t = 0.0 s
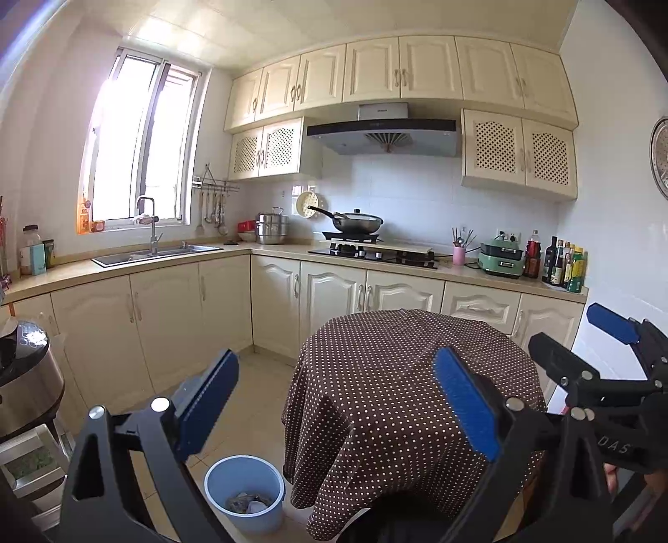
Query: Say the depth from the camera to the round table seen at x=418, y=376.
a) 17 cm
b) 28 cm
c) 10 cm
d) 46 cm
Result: d
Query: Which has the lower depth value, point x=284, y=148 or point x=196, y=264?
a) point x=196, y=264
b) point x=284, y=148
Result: a
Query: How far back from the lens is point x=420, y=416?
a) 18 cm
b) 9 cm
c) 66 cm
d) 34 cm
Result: d
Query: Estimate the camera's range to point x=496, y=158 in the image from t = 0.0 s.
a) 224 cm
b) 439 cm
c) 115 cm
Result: c
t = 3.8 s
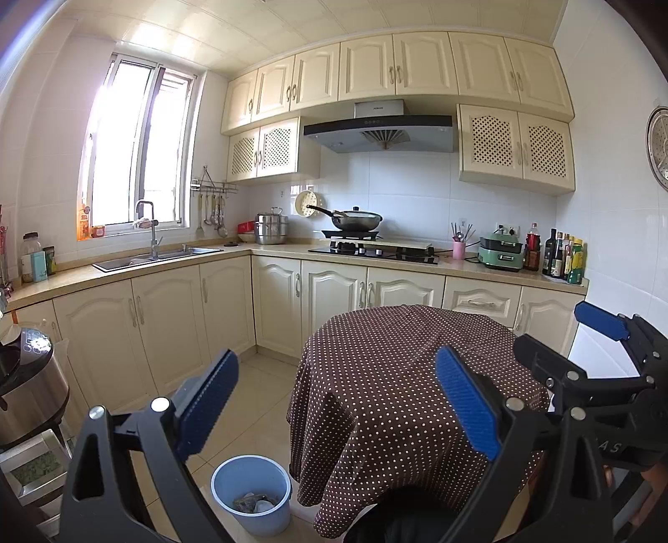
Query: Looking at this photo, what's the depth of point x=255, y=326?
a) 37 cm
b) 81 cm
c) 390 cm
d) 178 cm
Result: d
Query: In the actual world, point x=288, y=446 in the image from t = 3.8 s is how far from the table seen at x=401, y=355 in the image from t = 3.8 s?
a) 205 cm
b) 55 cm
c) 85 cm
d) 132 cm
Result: c
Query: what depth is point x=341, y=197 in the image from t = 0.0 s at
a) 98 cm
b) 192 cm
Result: b
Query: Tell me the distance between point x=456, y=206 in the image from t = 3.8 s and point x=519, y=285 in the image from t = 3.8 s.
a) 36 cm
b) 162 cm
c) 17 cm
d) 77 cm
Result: d
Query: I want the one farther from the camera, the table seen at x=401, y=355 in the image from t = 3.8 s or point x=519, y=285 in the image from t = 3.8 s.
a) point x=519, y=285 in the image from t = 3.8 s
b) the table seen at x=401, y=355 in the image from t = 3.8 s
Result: a
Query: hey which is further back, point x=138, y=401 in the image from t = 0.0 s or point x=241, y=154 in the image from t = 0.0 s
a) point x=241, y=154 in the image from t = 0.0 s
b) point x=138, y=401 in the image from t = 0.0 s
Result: a
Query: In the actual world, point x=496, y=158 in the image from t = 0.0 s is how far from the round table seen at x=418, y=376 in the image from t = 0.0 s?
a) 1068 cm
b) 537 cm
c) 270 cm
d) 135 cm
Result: d
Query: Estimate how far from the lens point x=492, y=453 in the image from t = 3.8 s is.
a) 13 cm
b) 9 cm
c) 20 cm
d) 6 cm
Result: d
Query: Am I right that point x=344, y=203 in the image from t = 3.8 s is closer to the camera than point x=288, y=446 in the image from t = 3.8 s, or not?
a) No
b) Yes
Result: a
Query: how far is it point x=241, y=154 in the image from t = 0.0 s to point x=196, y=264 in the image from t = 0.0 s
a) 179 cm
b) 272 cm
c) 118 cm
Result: c
